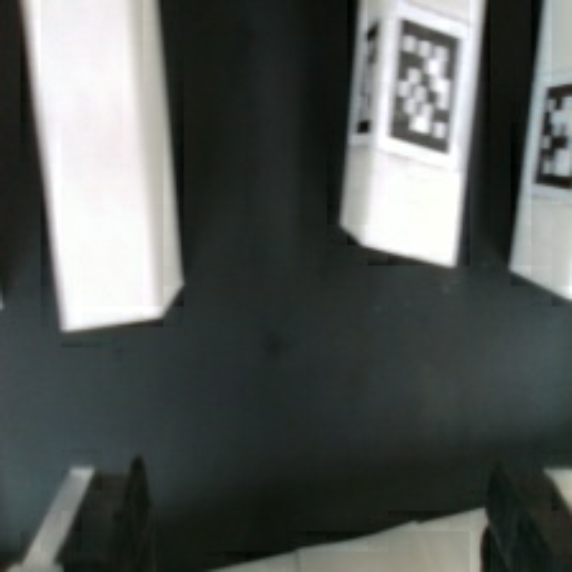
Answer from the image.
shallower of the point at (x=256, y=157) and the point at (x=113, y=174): point at (x=113, y=174)
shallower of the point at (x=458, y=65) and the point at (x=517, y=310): point at (x=458, y=65)
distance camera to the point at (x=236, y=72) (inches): 6.0
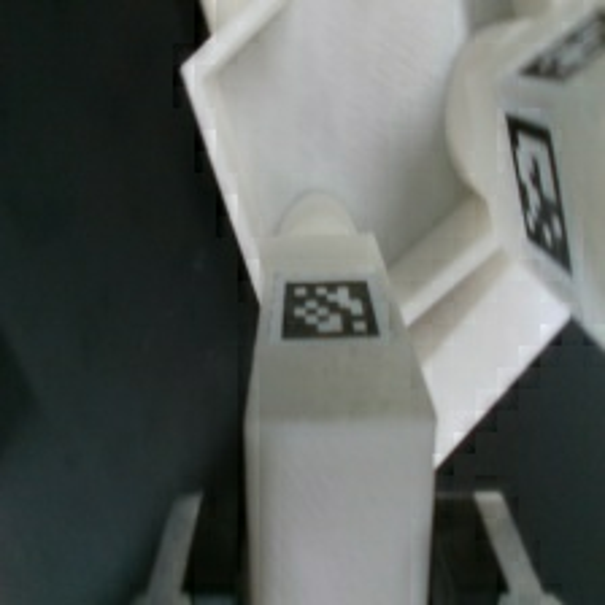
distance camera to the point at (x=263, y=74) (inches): 5.8
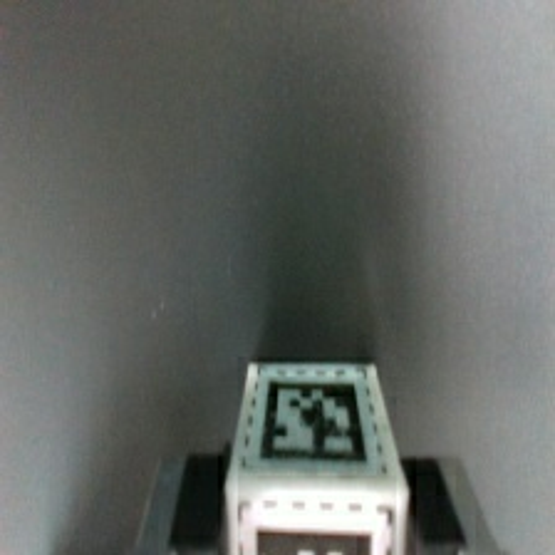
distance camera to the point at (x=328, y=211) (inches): 3.6
